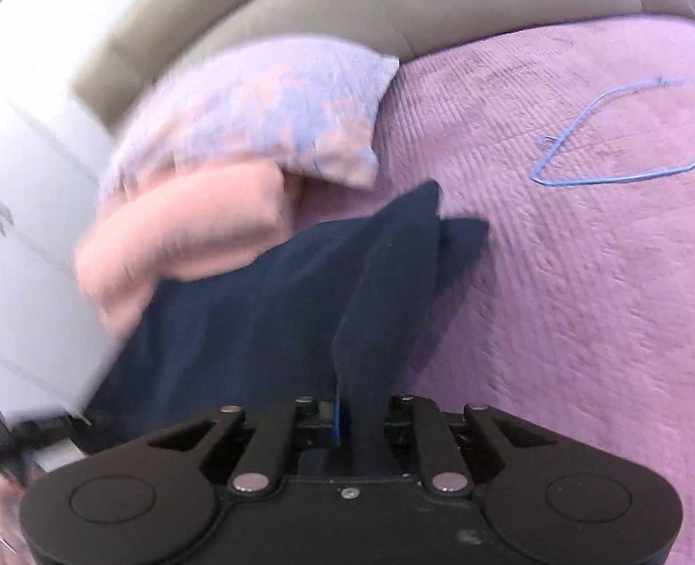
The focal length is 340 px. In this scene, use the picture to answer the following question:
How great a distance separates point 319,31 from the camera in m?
0.562

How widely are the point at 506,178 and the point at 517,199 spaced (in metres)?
0.034

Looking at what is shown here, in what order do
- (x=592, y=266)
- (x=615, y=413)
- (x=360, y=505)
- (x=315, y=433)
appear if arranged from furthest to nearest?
(x=592, y=266) → (x=615, y=413) → (x=315, y=433) → (x=360, y=505)

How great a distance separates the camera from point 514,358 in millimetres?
216

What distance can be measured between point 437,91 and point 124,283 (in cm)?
58.8

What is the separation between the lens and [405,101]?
496mm

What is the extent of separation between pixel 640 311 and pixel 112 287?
679 millimetres

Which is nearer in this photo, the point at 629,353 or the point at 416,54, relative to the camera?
the point at 629,353

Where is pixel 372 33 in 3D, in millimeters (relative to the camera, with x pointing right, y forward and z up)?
(48, 562, 517)

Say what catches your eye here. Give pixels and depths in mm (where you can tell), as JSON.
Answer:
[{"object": "patterned lilac pillow", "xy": [266, 115], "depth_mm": 366}, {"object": "pink blanket", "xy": [183, 224], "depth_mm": 390}, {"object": "grey padded headboard", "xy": [348, 15], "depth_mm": 531}, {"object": "blue wire hanger", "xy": [622, 133]}, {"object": "bedspread", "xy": [576, 302], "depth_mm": 210}]

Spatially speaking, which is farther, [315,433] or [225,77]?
[225,77]

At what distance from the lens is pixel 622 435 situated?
0.475 feet

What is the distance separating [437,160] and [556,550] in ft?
1.308

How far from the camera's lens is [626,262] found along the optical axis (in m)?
0.198

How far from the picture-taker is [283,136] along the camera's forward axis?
36.0 centimetres

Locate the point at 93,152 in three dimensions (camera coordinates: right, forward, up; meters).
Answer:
(-1.016, 0.995, 0.537)

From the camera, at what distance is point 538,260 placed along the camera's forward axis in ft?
0.804

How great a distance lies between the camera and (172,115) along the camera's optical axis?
0.421m
